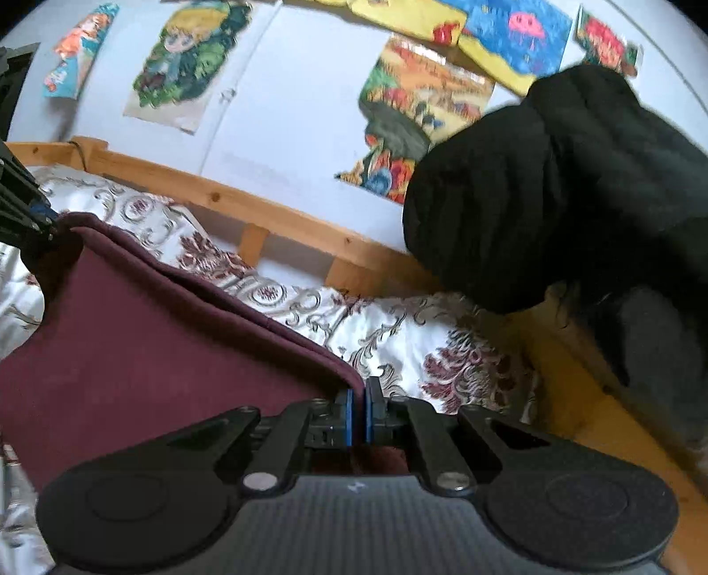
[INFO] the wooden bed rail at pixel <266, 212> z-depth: 60cm
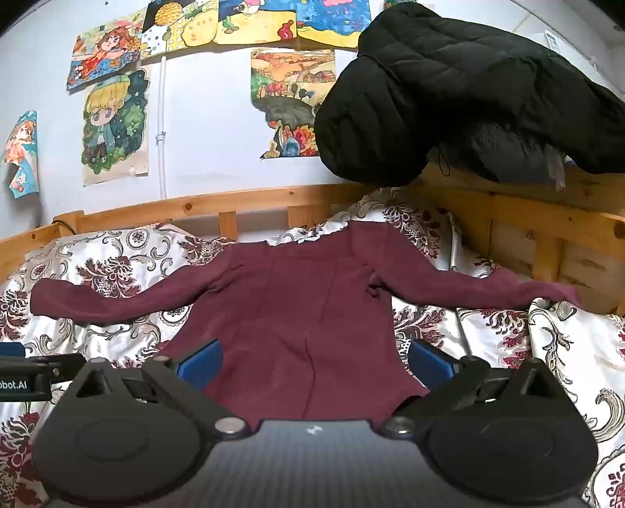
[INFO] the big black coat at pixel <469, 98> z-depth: 33cm
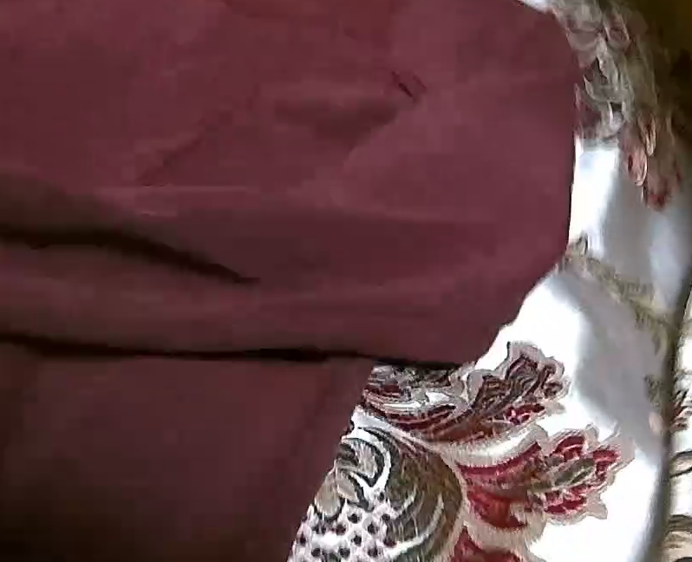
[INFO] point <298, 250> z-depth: 22cm
